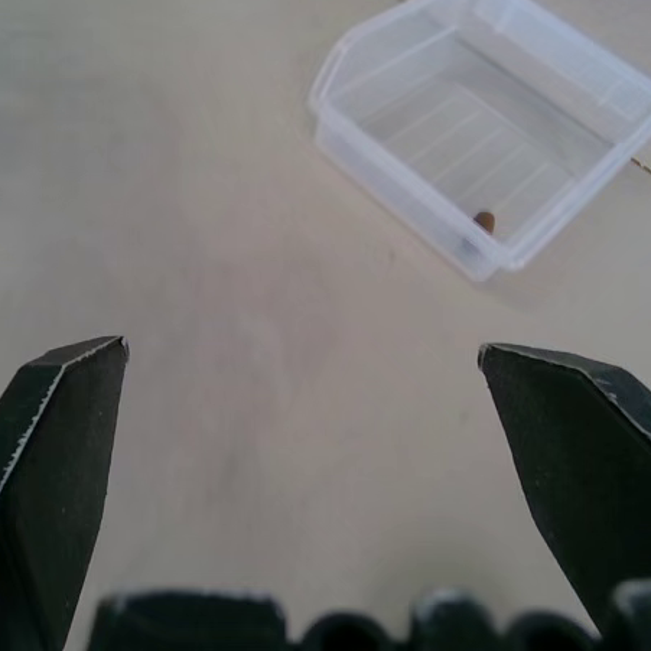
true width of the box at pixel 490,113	10.8 cm
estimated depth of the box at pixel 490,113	27.8 cm
